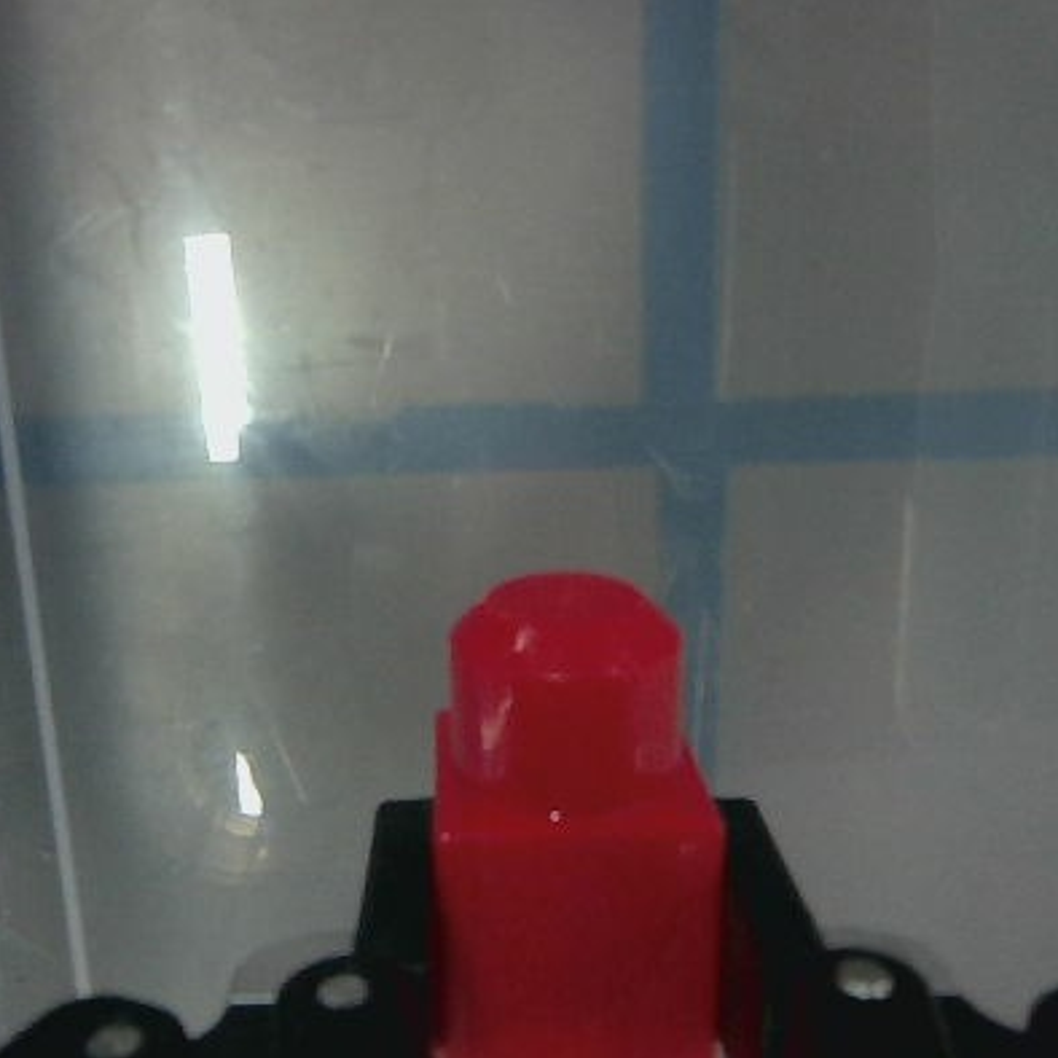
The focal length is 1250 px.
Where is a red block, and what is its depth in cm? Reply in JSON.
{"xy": [578, 839], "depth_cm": 12.7}
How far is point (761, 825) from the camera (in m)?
0.138
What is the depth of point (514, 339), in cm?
17.2
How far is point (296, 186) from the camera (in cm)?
16.6
